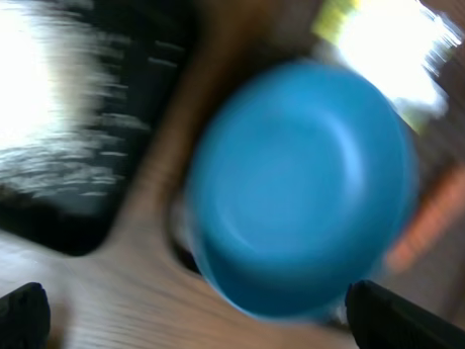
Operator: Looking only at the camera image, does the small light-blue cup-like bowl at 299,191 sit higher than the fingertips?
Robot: yes
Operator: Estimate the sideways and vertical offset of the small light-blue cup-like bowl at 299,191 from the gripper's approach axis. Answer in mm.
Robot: right 98 mm; down 70 mm
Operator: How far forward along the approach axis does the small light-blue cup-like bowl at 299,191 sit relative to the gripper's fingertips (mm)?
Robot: about 200 mm
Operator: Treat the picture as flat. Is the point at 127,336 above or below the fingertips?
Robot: below
